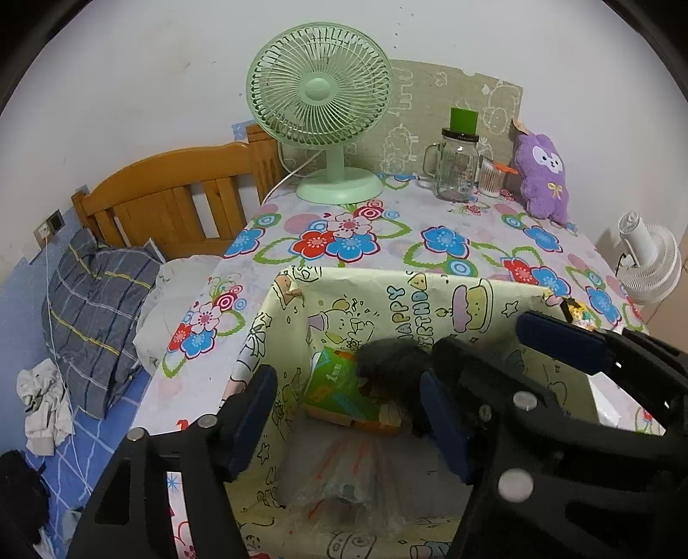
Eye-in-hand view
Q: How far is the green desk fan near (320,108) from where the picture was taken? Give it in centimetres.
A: 29.5 cm
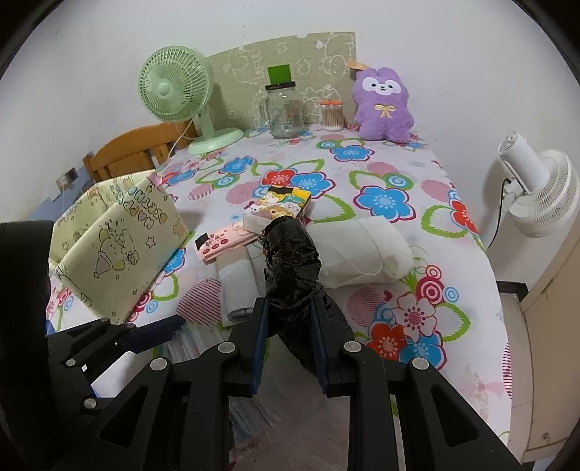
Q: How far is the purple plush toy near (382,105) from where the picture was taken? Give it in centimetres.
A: 37.7 cm
